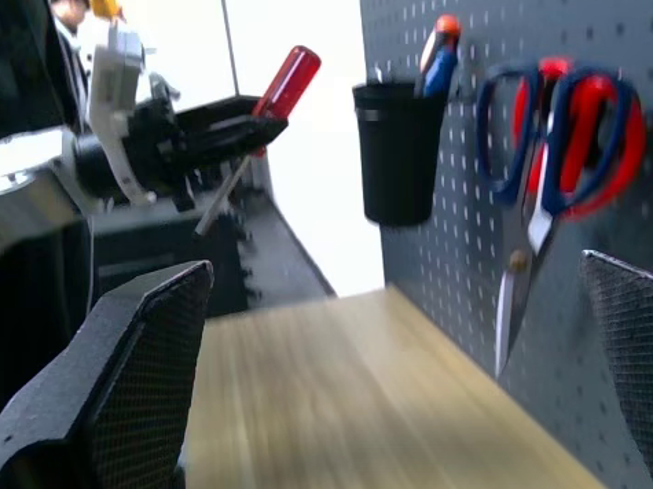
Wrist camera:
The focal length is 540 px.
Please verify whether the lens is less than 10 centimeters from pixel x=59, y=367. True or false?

true

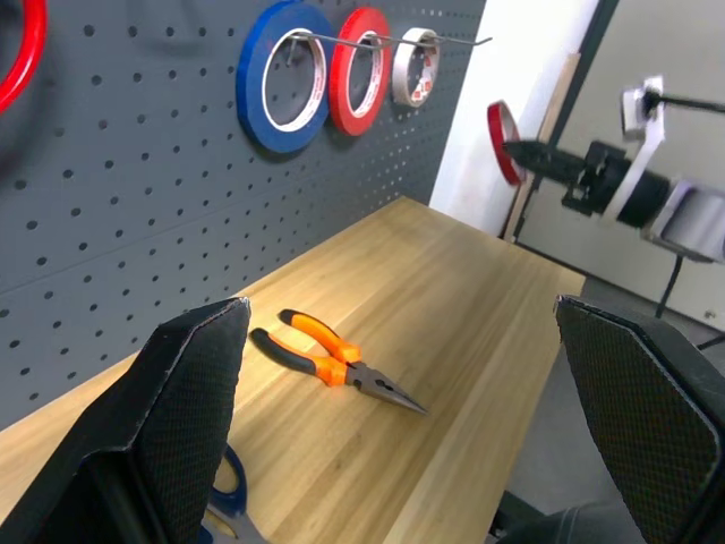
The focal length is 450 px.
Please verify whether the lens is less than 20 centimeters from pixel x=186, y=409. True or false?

true

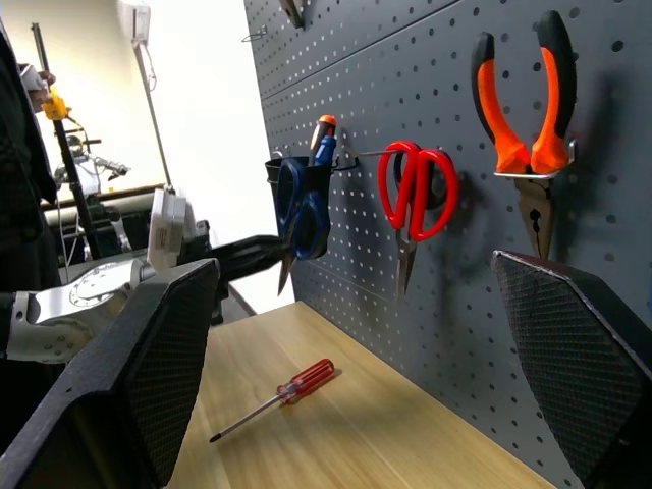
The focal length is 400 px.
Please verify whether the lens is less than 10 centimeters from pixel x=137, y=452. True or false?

true

